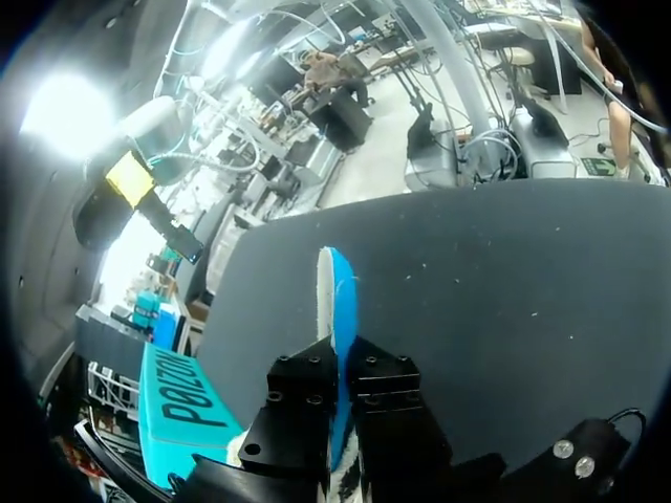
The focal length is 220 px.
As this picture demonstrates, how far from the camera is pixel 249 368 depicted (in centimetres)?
29.7

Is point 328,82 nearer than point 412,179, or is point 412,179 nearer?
point 412,179

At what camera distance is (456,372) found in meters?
0.14

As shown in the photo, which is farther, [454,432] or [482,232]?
[482,232]

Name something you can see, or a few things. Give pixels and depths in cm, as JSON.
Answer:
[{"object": "shoebox", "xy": [184, 402], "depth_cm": 22.8}, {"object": "shoe", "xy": [338, 288], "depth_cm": 10.4}]

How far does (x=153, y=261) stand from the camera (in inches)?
154.80

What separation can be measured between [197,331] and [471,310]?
130.2cm

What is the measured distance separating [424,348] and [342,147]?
2190 millimetres

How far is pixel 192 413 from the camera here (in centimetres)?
21.4

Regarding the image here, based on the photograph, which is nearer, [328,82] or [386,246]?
[386,246]

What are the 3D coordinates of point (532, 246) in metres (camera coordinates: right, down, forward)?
(0.156, -0.010, 0.133)

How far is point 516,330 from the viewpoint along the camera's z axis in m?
0.12

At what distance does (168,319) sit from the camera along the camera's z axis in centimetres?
95.7

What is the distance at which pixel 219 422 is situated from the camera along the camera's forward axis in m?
0.23

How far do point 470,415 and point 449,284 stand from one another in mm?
111

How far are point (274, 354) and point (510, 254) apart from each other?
0.30 meters

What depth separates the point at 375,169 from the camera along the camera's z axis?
161.0cm

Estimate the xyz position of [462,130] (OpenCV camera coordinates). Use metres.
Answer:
(0.604, -0.645, 0.856)
